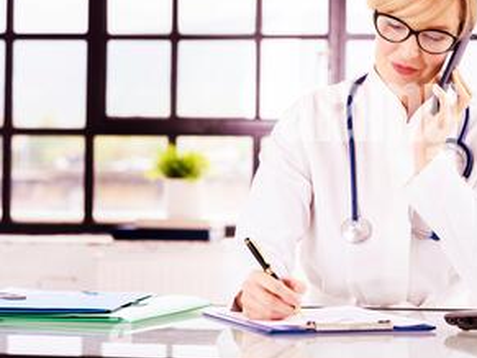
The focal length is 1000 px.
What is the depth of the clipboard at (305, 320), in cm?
145.6
